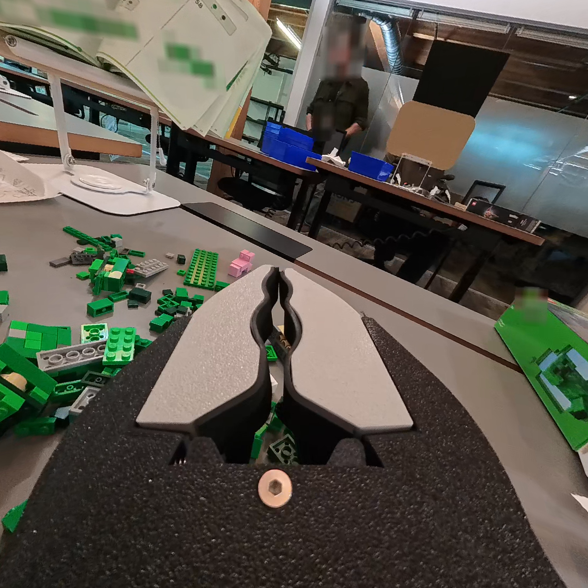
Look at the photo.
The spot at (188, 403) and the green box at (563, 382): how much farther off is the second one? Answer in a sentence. I'd say 24.9 cm.
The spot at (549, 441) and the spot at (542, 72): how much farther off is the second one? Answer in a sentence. I'd say 254.8 cm.
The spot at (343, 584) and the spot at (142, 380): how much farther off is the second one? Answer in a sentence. I'd say 3.0 cm.
